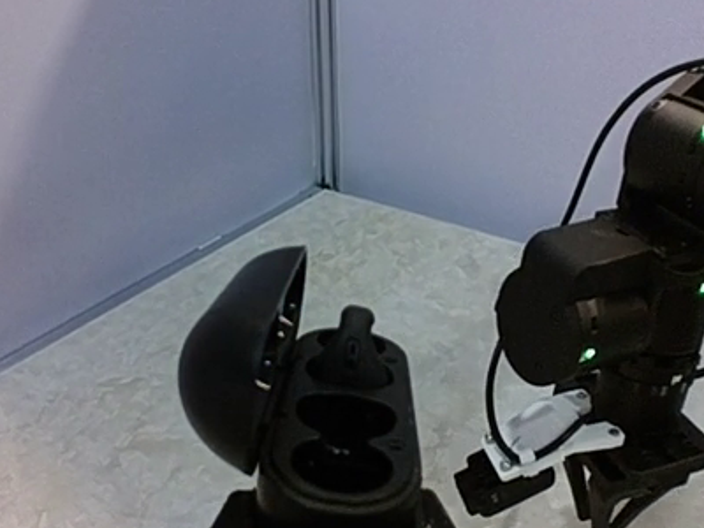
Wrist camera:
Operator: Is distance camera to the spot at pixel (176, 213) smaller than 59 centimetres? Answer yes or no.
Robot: no
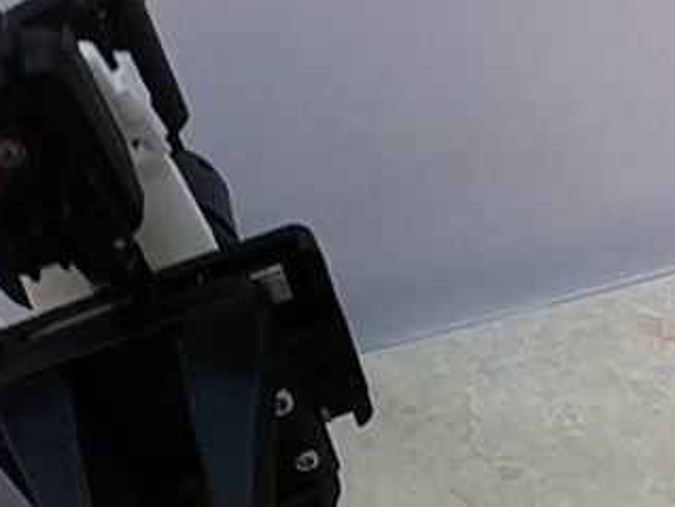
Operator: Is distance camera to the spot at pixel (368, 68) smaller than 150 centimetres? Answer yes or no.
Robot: yes
